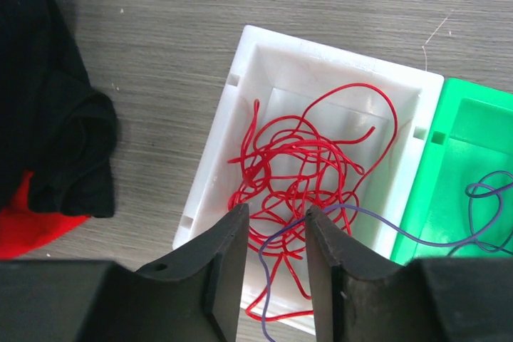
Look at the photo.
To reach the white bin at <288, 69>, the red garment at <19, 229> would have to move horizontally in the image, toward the right.
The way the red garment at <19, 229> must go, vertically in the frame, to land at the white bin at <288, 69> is up.
